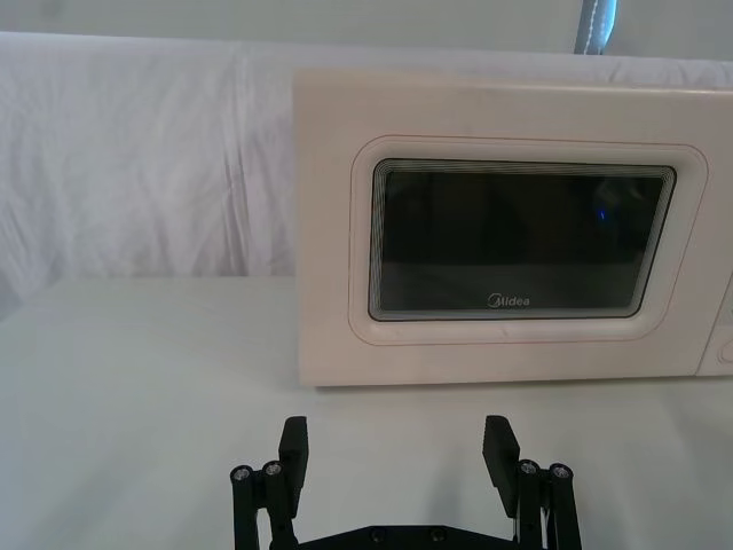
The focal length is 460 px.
What depth would a depth sensor at the camera report for the microwave door at pixel (521, 241) (millimeters)? 348
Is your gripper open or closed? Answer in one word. Open
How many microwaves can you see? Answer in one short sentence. There is one microwave.
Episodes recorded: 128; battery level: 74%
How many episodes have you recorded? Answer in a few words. 128 episodes
Find the distance between pixel (466, 251) and the camera. Measure in millimeters. 346
i need the depth for pixel (164, 206)
Measure in millimeters. 648
Is it the case that pixel (379, 89) lies farther from the camera than pixel (465, 268)? No
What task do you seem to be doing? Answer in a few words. Possibly approaching the microwave.
